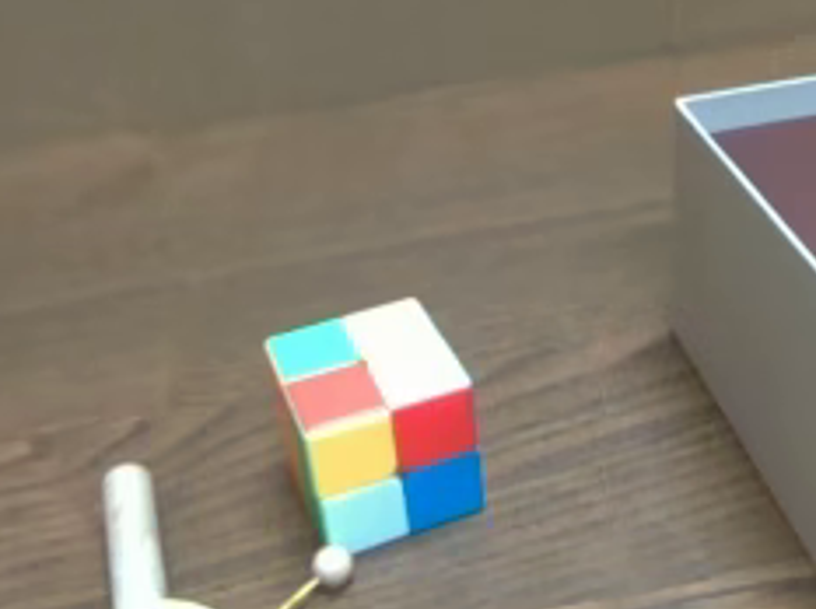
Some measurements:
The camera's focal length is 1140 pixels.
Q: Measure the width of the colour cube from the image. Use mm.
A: 50 mm.
